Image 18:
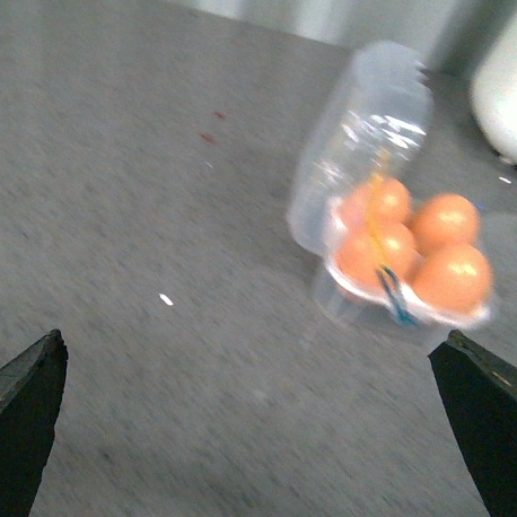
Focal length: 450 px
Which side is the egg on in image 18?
right
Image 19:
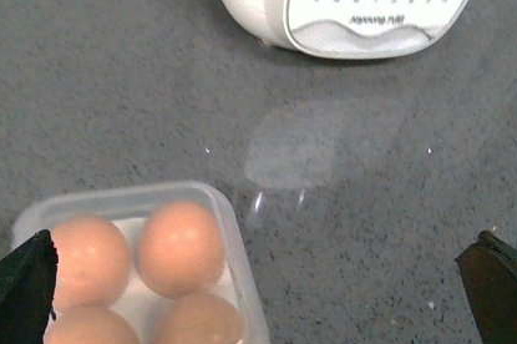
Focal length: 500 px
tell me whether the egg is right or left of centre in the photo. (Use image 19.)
left
